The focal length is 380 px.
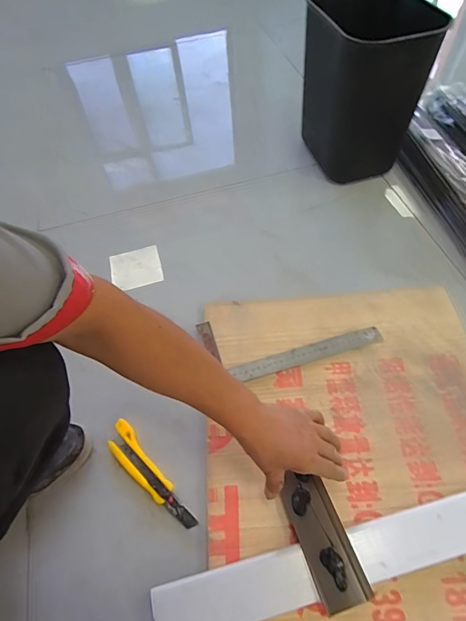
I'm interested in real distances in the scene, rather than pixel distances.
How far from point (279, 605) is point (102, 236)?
0.724 metres

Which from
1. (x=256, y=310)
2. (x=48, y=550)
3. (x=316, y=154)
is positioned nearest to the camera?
(x=48, y=550)

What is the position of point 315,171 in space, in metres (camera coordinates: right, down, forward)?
(0.200, -0.340, 0.894)

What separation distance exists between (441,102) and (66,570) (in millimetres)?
1261

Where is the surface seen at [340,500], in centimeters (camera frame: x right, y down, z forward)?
(14.6, 25.7, 53.4)

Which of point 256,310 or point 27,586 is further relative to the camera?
point 256,310

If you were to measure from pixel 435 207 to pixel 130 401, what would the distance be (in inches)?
28.93

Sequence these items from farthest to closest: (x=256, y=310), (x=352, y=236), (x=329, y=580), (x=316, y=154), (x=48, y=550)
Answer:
1. (x=316, y=154)
2. (x=352, y=236)
3. (x=256, y=310)
4. (x=48, y=550)
5. (x=329, y=580)

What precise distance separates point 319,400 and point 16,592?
1.572 ft

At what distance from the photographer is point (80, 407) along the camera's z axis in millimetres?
655

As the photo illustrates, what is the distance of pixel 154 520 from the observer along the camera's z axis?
547 mm

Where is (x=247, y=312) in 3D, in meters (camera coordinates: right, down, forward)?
(0.026, 0.001, 0.691)

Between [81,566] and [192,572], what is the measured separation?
15.1 centimetres

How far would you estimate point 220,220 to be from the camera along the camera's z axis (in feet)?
2.797

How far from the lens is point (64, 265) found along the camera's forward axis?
271 millimetres

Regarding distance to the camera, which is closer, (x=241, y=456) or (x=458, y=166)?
(x=241, y=456)

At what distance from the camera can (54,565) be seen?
52.9cm

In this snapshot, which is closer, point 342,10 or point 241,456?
point 241,456

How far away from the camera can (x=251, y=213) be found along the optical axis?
84.5 centimetres

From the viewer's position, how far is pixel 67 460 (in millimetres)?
570

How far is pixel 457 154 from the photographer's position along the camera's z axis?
0.863 meters

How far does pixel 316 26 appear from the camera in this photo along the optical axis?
716 mm

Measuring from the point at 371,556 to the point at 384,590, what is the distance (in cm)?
4.0
